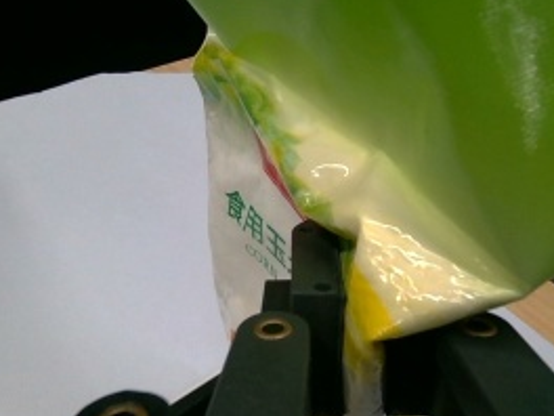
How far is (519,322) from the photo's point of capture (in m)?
0.343

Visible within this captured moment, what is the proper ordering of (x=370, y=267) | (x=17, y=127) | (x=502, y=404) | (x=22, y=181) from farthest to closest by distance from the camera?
(x=17, y=127)
(x=22, y=181)
(x=370, y=267)
(x=502, y=404)

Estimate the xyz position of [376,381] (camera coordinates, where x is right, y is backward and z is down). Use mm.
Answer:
(17, -76, 30)

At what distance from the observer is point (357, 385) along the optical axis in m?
0.077

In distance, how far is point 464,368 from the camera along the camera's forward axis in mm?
61

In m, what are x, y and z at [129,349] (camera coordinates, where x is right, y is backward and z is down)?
(-0.103, -0.325, 0.100)

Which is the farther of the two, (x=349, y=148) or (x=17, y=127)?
(x=17, y=127)

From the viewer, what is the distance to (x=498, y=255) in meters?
0.065

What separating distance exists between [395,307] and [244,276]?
0.092 meters

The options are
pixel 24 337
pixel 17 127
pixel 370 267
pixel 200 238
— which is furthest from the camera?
pixel 17 127

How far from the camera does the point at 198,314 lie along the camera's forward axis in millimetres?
348

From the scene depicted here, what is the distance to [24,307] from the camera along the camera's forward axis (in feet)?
1.151

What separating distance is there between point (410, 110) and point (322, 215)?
0.025 metres

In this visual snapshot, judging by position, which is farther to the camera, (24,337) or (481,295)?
(24,337)

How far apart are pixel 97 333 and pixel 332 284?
30.3cm

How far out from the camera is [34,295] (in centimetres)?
35.9

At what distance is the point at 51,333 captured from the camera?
335 millimetres

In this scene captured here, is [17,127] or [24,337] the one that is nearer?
[24,337]

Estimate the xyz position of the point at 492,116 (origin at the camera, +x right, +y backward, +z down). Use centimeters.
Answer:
(2.8, -5.8, -1.2)

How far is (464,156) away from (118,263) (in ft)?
1.174

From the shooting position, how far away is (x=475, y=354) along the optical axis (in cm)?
6.4

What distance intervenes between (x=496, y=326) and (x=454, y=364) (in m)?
0.011

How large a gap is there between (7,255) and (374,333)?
39.5 cm
